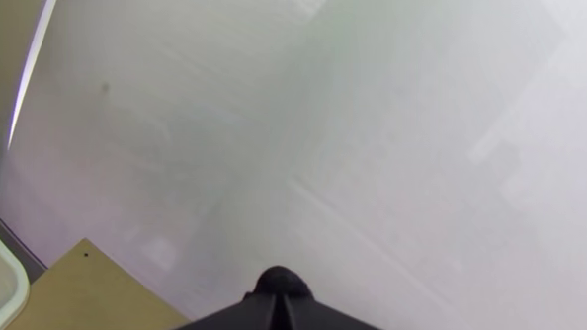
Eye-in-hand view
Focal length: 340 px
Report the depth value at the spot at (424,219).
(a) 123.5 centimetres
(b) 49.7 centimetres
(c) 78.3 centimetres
b
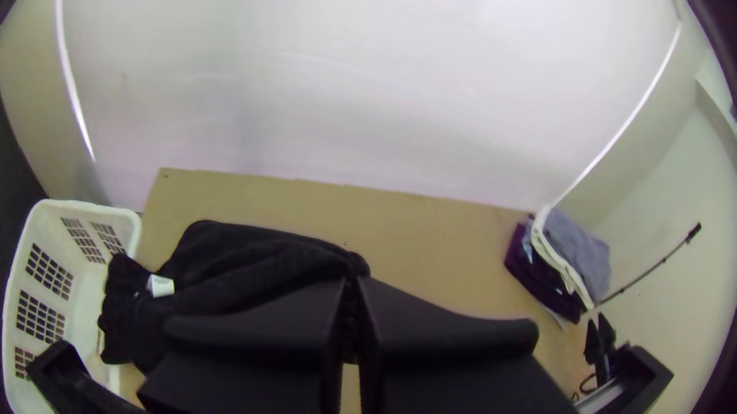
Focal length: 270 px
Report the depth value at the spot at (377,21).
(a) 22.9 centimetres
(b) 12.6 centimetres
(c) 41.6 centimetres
c
